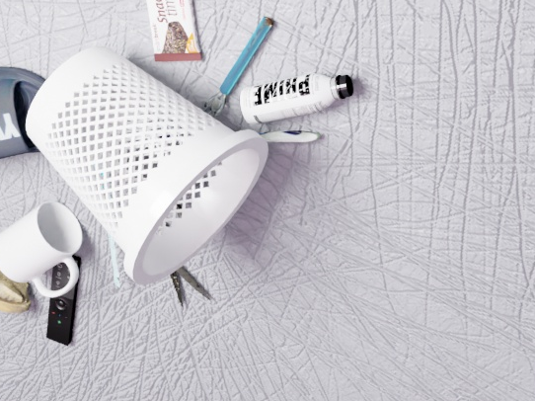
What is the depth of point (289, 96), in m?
0.919
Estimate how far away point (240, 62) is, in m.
0.955
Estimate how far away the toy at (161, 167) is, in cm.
105.6
